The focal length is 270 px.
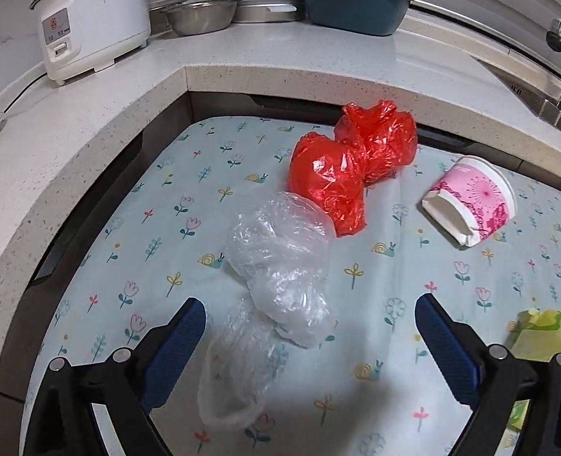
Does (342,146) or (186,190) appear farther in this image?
(186,190)

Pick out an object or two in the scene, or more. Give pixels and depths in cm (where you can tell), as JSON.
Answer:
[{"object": "clear plastic bag", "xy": [278, 281]}, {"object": "table", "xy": [525, 286], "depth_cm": 16.7}]

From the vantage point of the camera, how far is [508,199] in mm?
192

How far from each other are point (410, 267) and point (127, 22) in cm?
56.1

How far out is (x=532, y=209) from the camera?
22.7 cm

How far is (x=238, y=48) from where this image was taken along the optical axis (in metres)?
0.34

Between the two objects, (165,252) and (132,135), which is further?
(132,135)

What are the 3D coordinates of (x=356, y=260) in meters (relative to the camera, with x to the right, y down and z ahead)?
(0.058, 0.025, 0.199)

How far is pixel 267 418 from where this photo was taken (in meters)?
0.13

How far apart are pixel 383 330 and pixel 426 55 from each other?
519 mm

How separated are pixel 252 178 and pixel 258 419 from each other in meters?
0.21

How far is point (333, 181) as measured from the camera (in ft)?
0.66

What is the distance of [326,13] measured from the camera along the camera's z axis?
0.44 meters

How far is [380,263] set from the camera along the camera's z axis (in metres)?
0.20

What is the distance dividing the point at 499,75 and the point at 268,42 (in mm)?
711

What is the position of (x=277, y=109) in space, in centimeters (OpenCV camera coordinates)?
(-0.6, -15.3, 32.6)

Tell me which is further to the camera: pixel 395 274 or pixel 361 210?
pixel 361 210

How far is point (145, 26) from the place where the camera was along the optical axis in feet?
1.19
